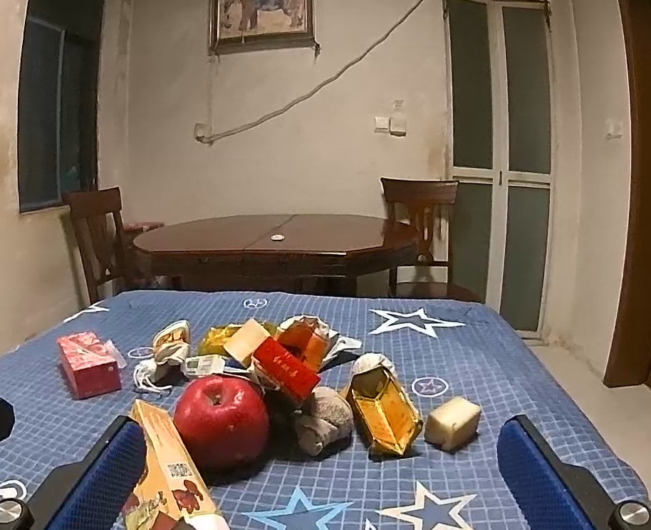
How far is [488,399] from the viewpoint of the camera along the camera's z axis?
1.324 feet

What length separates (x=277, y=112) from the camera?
224.7 centimetres

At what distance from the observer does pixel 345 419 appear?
1.079ft

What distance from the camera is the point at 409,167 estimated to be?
2.248 metres

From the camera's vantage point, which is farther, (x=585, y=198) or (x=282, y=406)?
(x=585, y=198)

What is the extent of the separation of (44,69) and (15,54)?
296 millimetres

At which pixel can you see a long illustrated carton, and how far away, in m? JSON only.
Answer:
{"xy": [169, 503], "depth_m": 0.204}

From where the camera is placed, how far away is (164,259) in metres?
1.275

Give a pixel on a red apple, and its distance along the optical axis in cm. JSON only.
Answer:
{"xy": [222, 421], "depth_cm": 28.6}

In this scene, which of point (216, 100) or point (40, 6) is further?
point (216, 100)

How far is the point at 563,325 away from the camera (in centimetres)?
231.4

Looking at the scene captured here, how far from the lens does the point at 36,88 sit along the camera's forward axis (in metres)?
1.577

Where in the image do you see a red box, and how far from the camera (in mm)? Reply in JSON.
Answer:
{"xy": [88, 364], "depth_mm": 409}

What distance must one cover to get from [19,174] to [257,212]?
125.9 centimetres

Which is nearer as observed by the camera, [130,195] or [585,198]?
[585,198]

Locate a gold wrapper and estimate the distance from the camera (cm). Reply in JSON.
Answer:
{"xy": [386, 414], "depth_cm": 34.7}

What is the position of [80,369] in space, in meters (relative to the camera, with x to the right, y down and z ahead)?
(-0.255, 0.105, 0.396)

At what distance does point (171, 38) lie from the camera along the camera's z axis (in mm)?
2208

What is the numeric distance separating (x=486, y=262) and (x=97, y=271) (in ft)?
6.792

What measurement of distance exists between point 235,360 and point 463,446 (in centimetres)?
22.3

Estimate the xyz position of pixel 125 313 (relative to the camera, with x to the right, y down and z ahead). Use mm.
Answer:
(-342, 79, 693)
